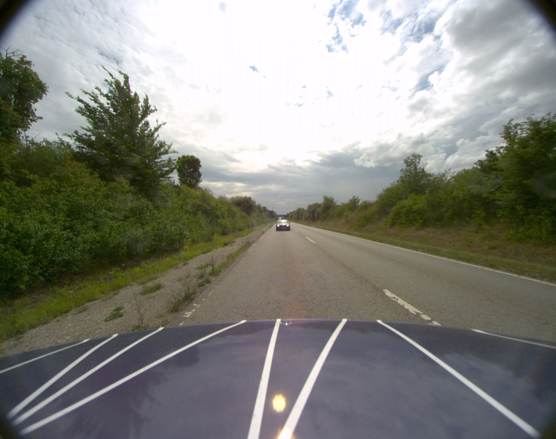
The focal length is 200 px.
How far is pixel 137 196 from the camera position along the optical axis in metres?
11.5

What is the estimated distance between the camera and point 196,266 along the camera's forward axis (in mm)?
7762

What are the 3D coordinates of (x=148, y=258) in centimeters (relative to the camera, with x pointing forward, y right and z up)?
(806, -538, -152)

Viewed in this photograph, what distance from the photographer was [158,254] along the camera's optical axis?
8.60m

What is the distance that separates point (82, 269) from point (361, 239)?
48.0ft

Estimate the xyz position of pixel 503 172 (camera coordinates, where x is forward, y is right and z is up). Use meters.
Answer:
(9.43, 10.87, 2.38)

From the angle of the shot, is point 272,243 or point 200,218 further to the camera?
point 200,218

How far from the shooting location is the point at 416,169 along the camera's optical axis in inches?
760

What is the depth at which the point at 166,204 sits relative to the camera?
45.9 ft

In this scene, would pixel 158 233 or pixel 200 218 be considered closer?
pixel 158 233

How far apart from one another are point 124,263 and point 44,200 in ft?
10.2

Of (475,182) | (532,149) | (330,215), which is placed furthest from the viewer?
(330,215)

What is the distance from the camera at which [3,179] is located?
23.7 feet

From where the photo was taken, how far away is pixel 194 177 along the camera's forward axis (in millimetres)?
22141

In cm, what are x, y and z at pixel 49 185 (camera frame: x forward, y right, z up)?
(637, -749, 118)

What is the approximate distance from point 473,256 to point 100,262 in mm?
13853

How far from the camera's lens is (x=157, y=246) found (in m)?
8.44

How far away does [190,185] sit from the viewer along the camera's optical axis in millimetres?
21945

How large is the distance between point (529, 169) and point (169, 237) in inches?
644

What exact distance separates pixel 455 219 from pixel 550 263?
6060 millimetres

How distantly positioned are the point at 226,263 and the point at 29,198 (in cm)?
604

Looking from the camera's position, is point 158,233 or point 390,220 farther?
point 390,220

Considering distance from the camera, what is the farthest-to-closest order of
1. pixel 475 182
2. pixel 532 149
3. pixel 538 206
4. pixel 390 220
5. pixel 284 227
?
1. pixel 284 227
2. pixel 390 220
3. pixel 475 182
4. pixel 532 149
5. pixel 538 206
